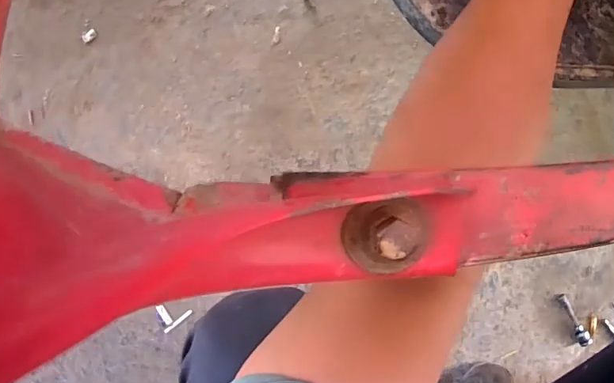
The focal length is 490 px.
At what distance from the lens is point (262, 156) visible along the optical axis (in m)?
0.645

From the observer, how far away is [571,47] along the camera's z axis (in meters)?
0.346

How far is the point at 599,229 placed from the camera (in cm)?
13.4

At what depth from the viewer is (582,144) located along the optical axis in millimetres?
651

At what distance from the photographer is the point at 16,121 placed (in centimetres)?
64.8

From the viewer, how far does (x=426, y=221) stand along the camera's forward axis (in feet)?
0.405

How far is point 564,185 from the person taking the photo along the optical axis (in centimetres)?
12.9

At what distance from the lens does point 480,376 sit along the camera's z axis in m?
0.650
